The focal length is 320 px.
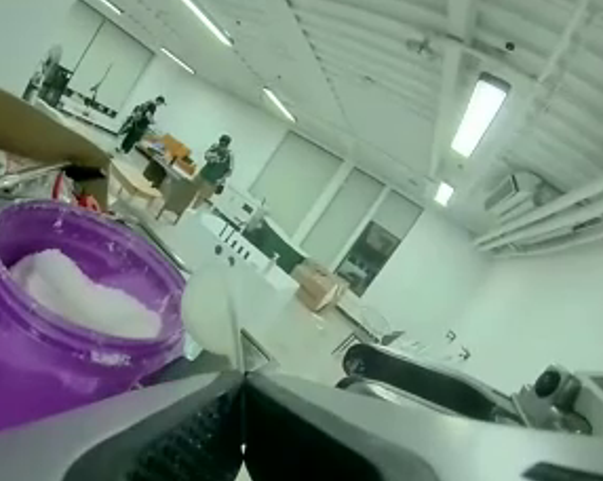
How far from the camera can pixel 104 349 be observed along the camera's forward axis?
0.153 m

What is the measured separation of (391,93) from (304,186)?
207.6cm

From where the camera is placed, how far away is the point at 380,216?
4.826m

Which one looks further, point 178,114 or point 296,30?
point 178,114

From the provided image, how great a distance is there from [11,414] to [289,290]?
10.256 feet

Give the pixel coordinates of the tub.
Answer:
(64, 317)

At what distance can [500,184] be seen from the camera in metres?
3.245

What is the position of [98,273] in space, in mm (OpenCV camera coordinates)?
(-202, 36, 278)

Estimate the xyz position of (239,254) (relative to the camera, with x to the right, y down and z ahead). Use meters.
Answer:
(-0.617, 0.144, 3.155)

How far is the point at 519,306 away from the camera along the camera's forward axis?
302.6cm

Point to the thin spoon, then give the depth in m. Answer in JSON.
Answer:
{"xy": [211, 317], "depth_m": 0.132}

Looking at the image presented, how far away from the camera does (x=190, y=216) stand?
333.8 centimetres

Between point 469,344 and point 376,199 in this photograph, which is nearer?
point 469,344

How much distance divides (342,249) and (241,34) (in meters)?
3.404

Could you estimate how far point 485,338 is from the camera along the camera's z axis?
329.0 cm

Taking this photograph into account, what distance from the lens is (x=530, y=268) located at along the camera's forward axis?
3.386 metres

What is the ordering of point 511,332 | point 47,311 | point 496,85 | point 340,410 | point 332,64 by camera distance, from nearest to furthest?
point 340,410
point 47,311
point 496,85
point 511,332
point 332,64

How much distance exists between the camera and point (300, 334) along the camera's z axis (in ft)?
13.362

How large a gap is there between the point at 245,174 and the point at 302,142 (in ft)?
3.385
